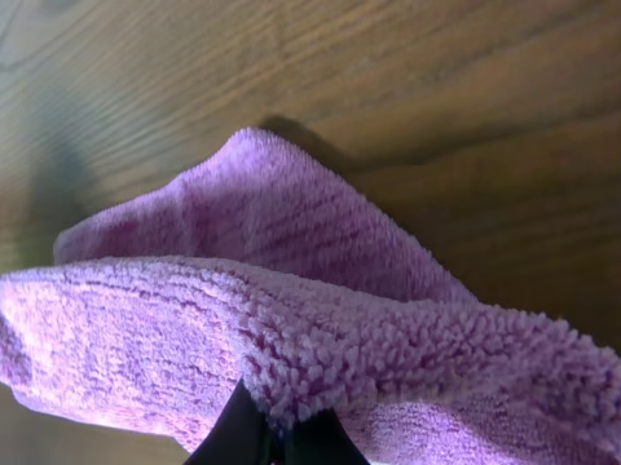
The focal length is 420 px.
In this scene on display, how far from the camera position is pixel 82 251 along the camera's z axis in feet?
0.787

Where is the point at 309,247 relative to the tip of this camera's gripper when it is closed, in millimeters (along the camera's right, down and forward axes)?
(7, -29, 64)

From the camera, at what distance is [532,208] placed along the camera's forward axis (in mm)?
127

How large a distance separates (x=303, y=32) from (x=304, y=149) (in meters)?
0.050

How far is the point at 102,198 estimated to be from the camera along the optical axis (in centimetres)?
25.3

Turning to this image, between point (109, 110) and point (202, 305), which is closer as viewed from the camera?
point (202, 305)

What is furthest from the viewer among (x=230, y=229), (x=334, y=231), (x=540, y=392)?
(x=230, y=229)

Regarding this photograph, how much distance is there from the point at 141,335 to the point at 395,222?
10.2 cm

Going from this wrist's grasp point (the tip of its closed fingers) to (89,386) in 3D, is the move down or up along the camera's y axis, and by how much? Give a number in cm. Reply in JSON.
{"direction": "down", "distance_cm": 3.2}

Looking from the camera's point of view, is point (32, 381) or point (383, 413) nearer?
point (383, 413)

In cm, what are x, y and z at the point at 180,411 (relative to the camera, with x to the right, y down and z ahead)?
(-5.0, 6.8, 15.6)

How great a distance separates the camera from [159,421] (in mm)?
165

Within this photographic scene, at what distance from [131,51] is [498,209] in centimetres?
22.8

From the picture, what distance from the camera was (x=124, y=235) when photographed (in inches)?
8.70

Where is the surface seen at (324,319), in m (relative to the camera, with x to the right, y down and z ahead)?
(0.003, 0.020, 0.096)

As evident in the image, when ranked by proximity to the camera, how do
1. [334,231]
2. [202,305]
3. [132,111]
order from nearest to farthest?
[202,305], [334,231], [132,111]

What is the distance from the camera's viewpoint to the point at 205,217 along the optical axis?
189mm

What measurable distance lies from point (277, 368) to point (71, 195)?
0.255 metres

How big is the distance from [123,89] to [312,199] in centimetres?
16.4

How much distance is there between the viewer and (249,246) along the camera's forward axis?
0.173 m

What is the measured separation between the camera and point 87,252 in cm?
23.6

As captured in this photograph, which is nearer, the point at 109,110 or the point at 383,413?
the point at 383,413

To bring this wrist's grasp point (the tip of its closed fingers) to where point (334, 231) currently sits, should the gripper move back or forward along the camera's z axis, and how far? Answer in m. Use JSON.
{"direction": "forward", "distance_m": 0.059}

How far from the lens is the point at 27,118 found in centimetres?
32.7

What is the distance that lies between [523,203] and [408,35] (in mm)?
71

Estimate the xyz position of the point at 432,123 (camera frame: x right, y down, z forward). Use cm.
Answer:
(4.1, -3.7, 14.4)

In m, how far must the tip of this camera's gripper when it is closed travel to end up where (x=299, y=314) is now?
0.017
